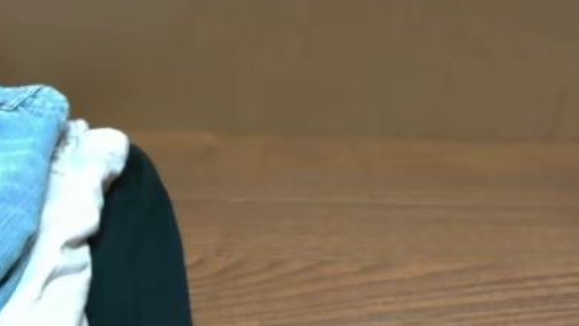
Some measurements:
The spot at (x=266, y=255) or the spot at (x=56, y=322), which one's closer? spot at (x=56, y=322)
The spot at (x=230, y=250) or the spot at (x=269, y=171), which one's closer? spot at (x=230, y=250)
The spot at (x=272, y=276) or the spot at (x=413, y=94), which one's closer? spot at (x=272, y=276)
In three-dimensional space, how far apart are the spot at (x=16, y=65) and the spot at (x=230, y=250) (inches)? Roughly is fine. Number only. 14
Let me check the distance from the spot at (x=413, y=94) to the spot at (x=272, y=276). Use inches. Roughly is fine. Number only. 12
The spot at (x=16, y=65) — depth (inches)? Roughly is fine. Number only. 22
